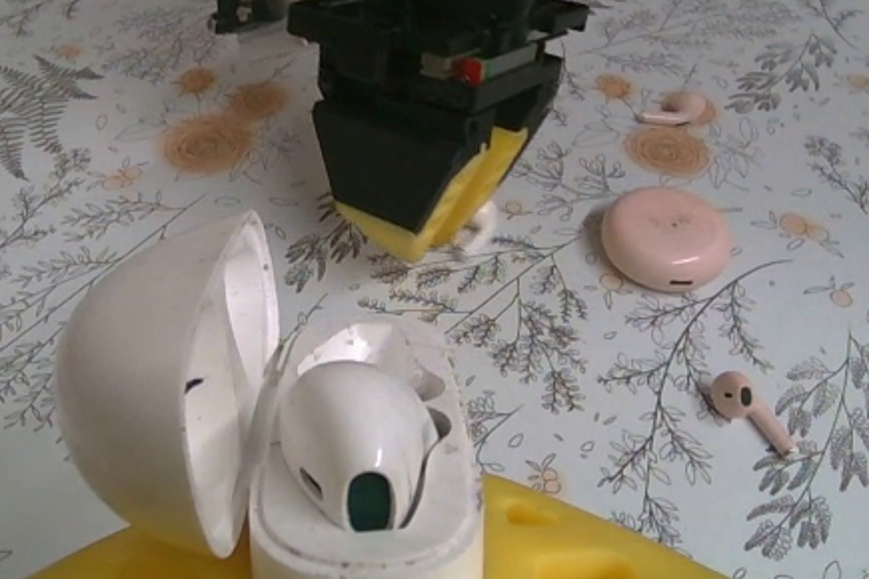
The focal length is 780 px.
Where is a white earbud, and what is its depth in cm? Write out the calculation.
Pixel: (356, 426)
Edges: (279, 417), (422, 470)
Span in pixels = sqrt((422 - 279)^2 + (470 - 417)^2) = 153 px
Actual span: about 1.4 cm
Distance = focal length * actual span / span in pixels = 780 * 1.4 / 153 = 7.1 cm
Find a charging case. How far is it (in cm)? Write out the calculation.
Pixel: (668, 240)
Edges: (602, 240), (730, 240)
Span in pixels = 730 - 602 = 128 px
Actual span: about 4.8 cm
Distance = focal length * actual span / span in pixels = 780 * 4.8 / 128 = 29.2 cm
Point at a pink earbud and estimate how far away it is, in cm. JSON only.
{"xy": [734, 400], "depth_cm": 26.0}
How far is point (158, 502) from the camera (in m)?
0.067
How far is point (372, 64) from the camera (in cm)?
23.9
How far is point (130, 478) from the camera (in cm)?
6.7
